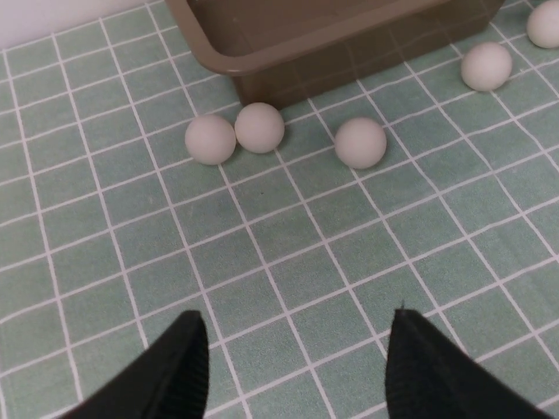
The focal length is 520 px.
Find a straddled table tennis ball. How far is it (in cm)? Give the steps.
Location: (485, 63)
Edges: (486, 42), (486, 91)
Apparent span = 91 - 42 = 49 px
Physical span ≈ 3.9 cm
Depth = focal length × physical span / apparent span = 520 × 3.9 / 49 = 41.4 cm
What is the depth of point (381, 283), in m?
0.370
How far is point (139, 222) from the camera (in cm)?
40.5
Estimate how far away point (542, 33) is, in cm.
46.2
